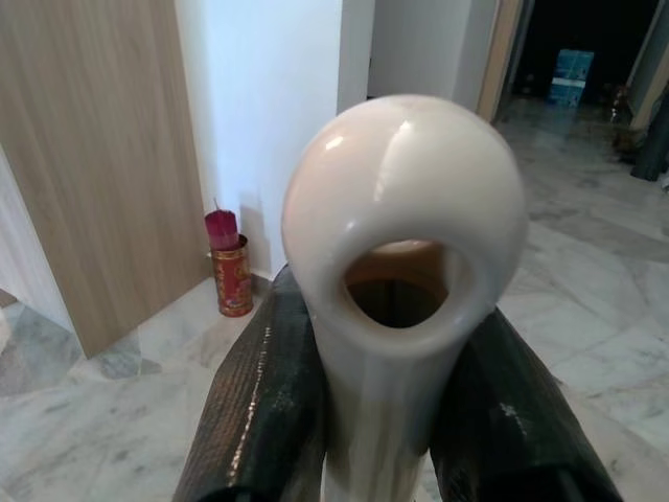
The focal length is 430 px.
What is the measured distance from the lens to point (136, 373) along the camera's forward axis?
1.031m

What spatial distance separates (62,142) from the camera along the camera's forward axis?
34.31 inches

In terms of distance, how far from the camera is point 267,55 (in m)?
0.958

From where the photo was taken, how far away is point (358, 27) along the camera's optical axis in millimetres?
915

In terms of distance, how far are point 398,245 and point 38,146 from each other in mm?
1005

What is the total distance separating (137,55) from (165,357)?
724 mm

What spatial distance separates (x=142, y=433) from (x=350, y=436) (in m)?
1.003

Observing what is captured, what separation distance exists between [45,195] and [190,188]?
387 millimetres

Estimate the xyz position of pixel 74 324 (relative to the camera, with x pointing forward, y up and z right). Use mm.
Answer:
(1001, -178, -623)

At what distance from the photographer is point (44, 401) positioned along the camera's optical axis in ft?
3.147

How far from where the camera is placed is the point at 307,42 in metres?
0.903

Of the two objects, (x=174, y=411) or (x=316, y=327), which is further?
(x=174, y=411)

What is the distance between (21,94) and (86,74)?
0.420 ft

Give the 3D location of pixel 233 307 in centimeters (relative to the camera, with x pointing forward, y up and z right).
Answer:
(120.1, -16.5, -29.4)

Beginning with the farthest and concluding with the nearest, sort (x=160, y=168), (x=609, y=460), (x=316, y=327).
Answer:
(x=160, y=168)
(x=609, y=460)
(x=316, y=327)

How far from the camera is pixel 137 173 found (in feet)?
3.399

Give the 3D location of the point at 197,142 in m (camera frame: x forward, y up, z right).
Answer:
(1.169, 0.295, -0.388)

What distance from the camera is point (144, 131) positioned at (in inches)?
40.25

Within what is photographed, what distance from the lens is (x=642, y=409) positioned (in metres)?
1.038

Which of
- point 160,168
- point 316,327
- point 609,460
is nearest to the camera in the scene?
point 316,327

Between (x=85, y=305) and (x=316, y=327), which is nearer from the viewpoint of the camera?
(x=316, y=327)

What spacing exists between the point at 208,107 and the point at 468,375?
1156 millimetres

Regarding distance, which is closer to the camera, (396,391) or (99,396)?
(396,391)
